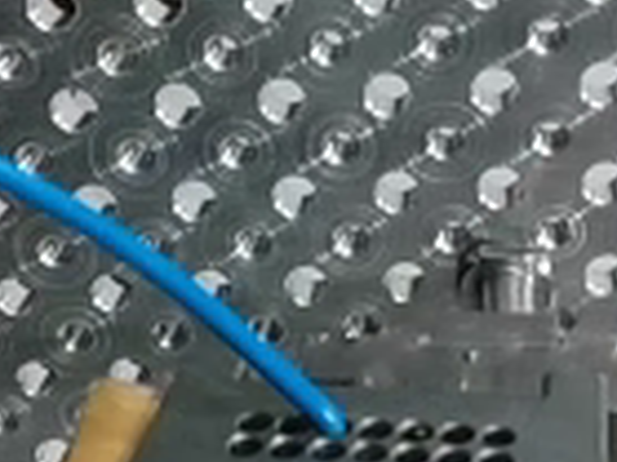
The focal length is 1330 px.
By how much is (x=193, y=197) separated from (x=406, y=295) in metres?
0.05

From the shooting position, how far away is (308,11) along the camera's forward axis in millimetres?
243

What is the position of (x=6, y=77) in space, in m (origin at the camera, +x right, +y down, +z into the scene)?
(-0.056, -0.029, 0.256)

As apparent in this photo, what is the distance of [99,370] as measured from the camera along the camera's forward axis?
28.4 centimetres

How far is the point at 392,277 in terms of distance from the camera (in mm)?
266

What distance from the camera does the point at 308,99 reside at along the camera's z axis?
9.87 inches

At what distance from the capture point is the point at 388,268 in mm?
265

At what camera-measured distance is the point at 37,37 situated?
0.25 metres

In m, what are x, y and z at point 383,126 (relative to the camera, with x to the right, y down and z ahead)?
(0.014, -0.020, 0.251)

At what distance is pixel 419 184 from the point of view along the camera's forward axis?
256mm

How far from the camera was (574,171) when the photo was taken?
25.2 cm

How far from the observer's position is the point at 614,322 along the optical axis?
26.7 centimetres

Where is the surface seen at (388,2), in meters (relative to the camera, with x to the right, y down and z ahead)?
(0.014, -0.041, 0.241)
